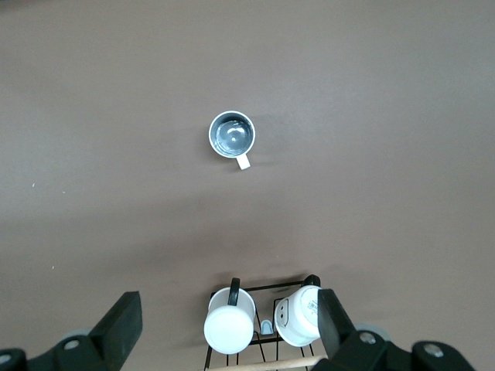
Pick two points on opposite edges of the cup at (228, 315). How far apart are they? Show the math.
Physical size ≈ 8.0 cm
Opposite edges: (208, 311), (253, 320)
Apparent size = √((253 − 208)² + (320 − 311)²) = 46 px
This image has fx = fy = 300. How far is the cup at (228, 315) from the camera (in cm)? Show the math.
Depth = focal length × physical size ÷ apparent size = 300 × 8.0 ÷ 46 = 52.2 cm
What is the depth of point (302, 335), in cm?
52.4
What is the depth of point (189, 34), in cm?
59.3
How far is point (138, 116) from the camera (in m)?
0.613
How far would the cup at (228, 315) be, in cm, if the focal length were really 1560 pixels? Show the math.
Depth = focal length × physical size ÷ apparent size = 1560 × 8.0 ÷ 46 = 271.3 cm
